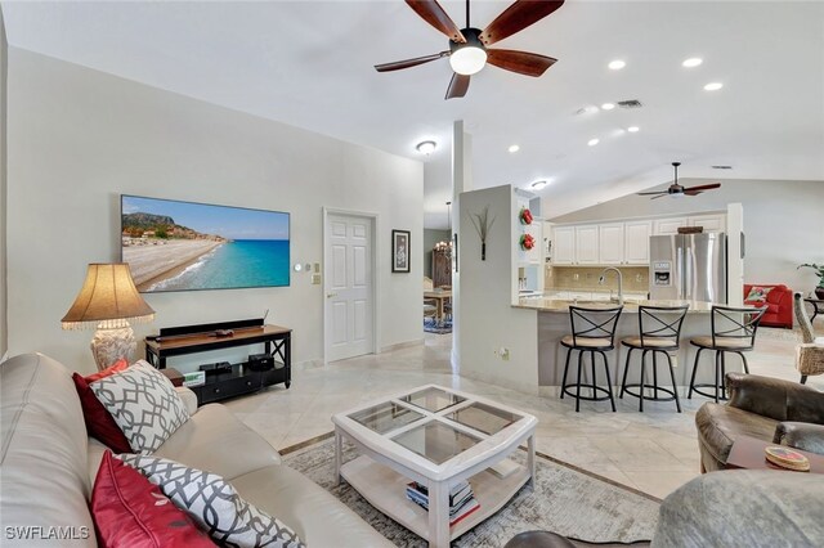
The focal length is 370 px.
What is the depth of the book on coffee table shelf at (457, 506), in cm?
172.4
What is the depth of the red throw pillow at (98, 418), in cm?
144.3
